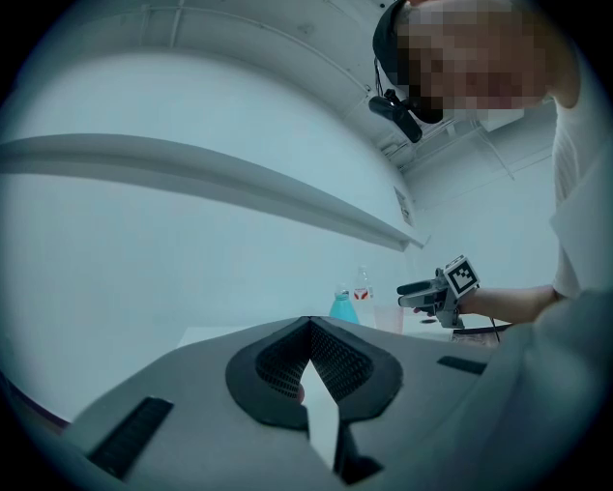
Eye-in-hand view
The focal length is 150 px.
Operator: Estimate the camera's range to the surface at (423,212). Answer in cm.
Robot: 218.8 centimeters or so.
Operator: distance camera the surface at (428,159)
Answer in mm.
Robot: It's about 2143 millimeters away.
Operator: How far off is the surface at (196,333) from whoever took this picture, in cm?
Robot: Depth: 35.9 centimeters.
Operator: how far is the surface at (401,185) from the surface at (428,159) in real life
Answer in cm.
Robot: About 96.9 centimeters apart.
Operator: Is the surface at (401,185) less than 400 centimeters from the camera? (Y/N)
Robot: Y
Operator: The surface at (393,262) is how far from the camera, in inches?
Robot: Close to 58.9 inches.
